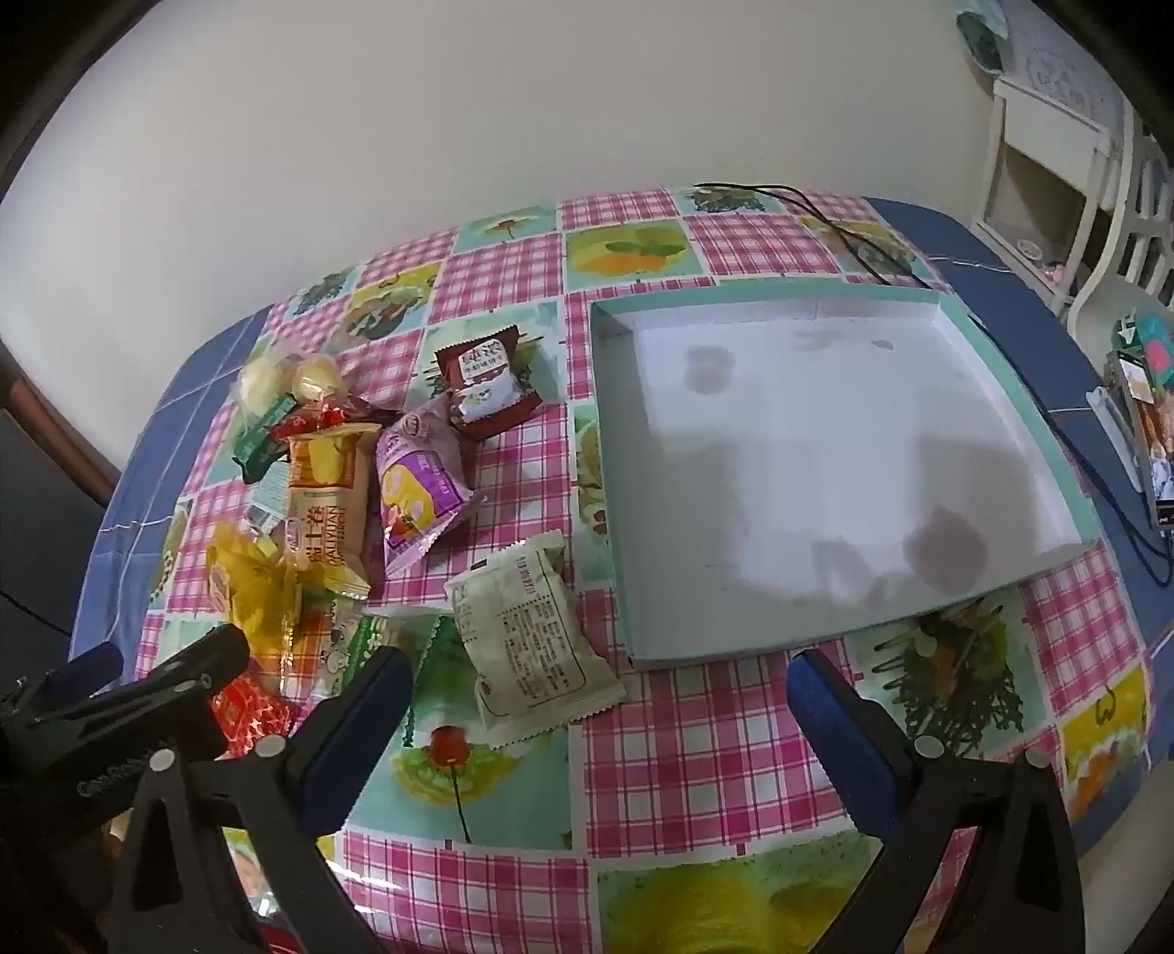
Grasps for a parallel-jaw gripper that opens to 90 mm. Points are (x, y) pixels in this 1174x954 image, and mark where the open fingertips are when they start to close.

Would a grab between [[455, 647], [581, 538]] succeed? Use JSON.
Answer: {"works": true}

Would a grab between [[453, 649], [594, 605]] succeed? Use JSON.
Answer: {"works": true}

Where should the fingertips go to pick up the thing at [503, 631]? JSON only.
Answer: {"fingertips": [[452, 660], [600, 603]]}

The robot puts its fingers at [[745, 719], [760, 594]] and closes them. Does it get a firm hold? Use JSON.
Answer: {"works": true}

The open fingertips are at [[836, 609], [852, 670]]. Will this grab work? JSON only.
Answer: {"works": false, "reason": "off_balance"}

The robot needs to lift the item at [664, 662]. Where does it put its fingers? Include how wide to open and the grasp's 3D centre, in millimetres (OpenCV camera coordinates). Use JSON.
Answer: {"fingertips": [[751, 627], [758, 685]], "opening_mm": 26, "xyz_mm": [68, 59, 180]}

